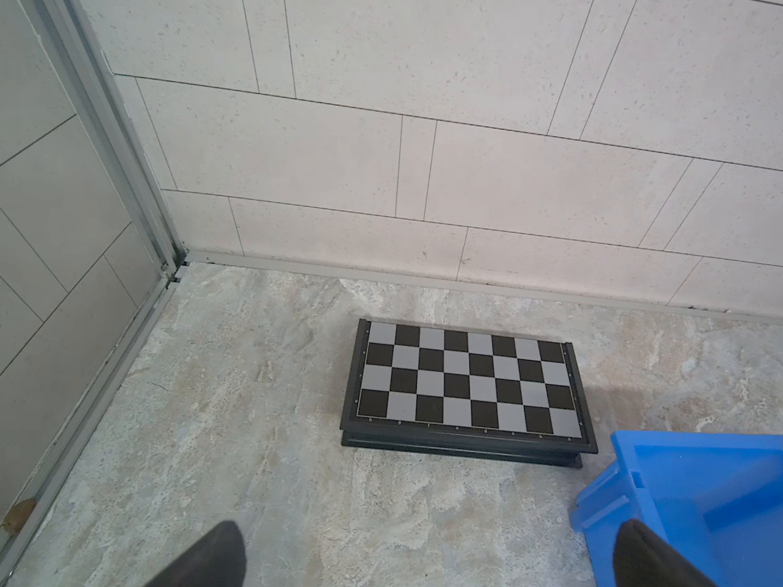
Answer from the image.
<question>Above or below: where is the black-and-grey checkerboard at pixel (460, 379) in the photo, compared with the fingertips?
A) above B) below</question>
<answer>A</answer>
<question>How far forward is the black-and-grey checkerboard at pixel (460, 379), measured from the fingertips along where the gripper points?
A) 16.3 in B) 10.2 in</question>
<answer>B</answer>
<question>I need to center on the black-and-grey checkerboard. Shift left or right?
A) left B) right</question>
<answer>B</answer>
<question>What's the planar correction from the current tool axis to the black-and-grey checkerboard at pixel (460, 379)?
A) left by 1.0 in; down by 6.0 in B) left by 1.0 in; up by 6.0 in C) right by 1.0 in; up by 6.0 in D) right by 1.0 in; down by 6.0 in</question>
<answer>D</answer>
